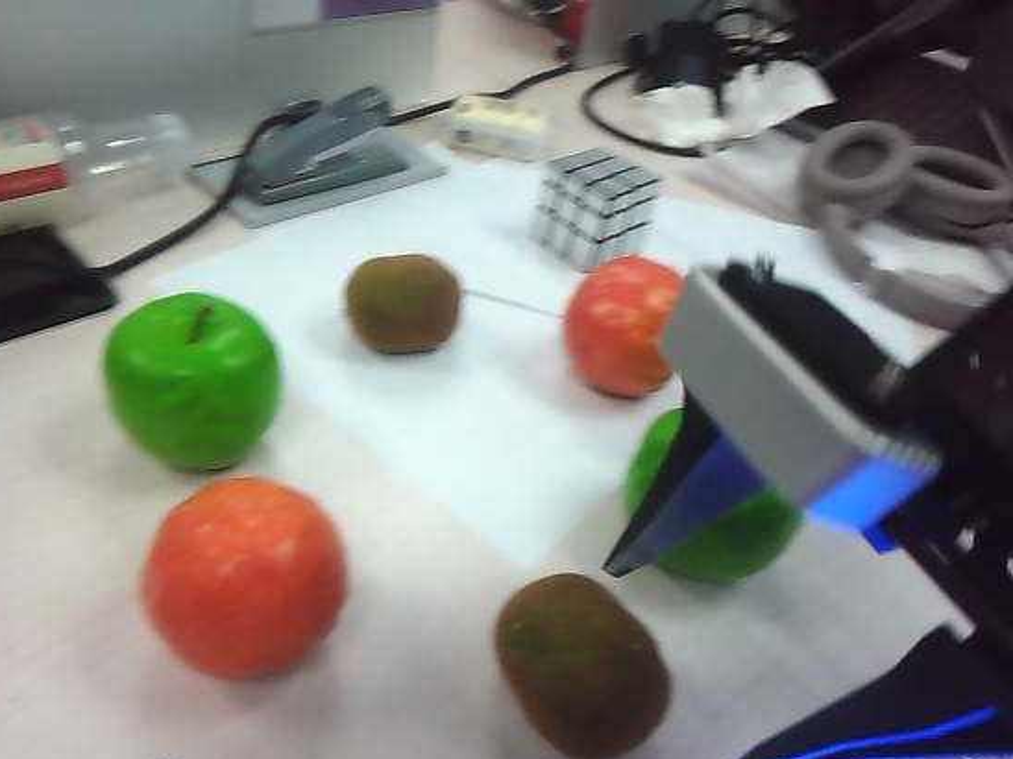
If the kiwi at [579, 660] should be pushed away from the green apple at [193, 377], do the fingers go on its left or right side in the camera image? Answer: left
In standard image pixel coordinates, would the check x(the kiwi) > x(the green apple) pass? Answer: yes
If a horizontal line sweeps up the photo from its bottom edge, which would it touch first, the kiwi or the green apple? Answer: the kiwi
